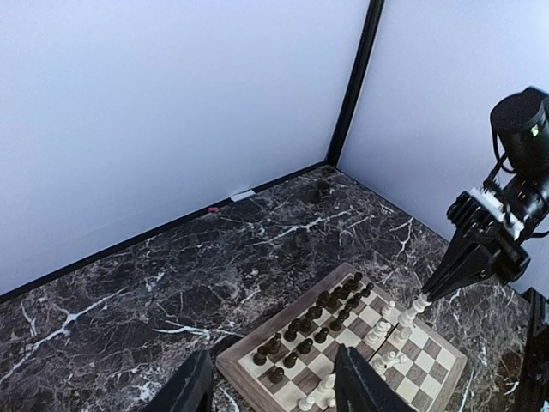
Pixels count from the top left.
What's the distance from my viewpoint to the board @ (429, 378)? Reply in plain English. Answer: 0.338 m, roughly.
What's the camera's distance to the spot at (177, 196)? Reply in plain English. Answer: Approximately 0.557 m.
Find the distance between the spot at (316, 236) and the camera. Reply in plain English. Answer: Somewhere near 0.592 m.
Checking: how far is the board @ (429, 378) from the spot at (23, 291)? Reply in plain English. Answer: Straight line: 0.647 m.
Please identify which of the spot at (407, 388) and the spot at (250, 23) is nearest the camera. Reply in plain English. Answer: Closer: the spot at (407, 388)
Q: distance between the spot at (316, 236) and the spot at (250, 23)? Reply in plain English. Answer: Close to 0.427 m.
I'm wondering how far the spot at (177, 196) is from the spot at (219, 107). Reply in plain English. Answer: My estimate is 0.187 m.
